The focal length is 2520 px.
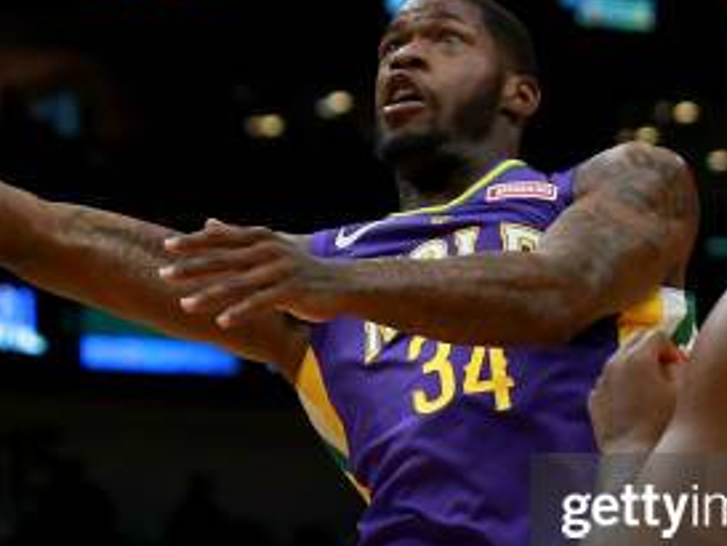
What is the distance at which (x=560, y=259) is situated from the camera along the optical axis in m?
4.55

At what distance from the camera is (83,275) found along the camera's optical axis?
16.1 ft

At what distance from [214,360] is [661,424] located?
18.7m

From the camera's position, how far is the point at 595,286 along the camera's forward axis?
4.58m

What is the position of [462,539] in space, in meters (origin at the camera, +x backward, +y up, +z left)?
(-4.59, -0.49, -0.18)

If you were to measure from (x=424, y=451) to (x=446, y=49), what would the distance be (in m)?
1.03

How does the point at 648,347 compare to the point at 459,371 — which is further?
the point at 459,371

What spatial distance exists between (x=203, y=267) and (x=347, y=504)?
63.3 feet

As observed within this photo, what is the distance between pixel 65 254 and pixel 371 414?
0.67m

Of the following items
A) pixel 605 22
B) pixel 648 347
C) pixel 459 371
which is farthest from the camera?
pixel 605 22

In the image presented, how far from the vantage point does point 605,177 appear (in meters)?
4.88

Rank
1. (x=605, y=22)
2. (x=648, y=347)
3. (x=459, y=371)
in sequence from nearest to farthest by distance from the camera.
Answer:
1. (x=648, y=347)
2. (x=459, y=371)
3. (x=605, y=22)

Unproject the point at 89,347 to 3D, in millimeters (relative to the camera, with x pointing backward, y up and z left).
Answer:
(-21307, -631, 2321)

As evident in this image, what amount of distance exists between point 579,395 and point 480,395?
18 centimetres

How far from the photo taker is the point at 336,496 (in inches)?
908

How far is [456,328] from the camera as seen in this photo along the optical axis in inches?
170

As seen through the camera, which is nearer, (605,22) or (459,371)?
(459,371)

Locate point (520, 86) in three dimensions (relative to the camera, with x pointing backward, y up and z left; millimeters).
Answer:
(-5380, 397, -335)

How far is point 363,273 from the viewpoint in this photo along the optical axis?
13.6 feet

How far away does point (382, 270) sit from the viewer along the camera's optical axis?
13.8ft

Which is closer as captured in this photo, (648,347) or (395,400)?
(648,347)

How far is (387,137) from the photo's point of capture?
5.26 metres

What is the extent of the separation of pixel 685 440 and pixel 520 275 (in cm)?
113
